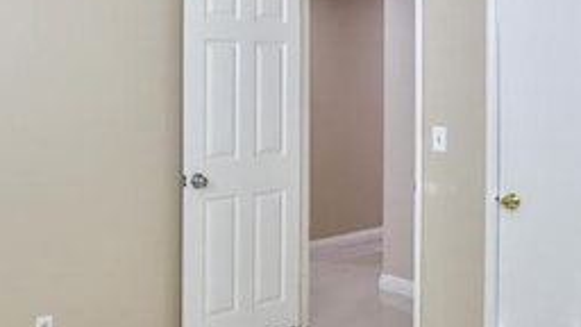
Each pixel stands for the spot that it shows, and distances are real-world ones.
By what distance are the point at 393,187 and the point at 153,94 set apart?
2233 mm

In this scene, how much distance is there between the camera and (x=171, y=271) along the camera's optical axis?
11.8ft

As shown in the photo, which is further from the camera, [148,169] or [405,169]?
[405,169]

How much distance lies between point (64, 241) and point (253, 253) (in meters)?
1.05

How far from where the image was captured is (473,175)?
331 cm

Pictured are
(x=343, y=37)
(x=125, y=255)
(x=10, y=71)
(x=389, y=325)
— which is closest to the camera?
(x=10, y=71)

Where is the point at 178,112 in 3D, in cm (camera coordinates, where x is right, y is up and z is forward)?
(-56, 25, 352)

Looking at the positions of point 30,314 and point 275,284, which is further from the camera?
point 275,284

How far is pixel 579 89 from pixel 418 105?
722mm

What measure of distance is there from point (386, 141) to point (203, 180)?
1958 millimetres

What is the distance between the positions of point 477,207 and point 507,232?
161 mm

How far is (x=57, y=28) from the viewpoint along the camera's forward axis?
9.85 ft

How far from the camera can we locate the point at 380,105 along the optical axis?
6.64 metres

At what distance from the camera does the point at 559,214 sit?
3.06 metres

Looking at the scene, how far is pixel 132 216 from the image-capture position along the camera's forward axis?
3400mm

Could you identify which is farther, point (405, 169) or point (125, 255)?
point (405, 169)

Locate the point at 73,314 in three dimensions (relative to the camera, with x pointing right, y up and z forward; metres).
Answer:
(-0.98, -0.68, 3.21)

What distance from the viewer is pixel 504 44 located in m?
3.14

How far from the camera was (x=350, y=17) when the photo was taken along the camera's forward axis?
6.29m

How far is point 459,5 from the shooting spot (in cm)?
328

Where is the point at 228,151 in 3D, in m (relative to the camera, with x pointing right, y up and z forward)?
(-0.32, 0.07, 3.64)

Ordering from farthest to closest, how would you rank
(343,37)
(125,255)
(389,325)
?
(343,37), (389,325), (125,255)

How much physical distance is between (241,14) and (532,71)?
1.37 m
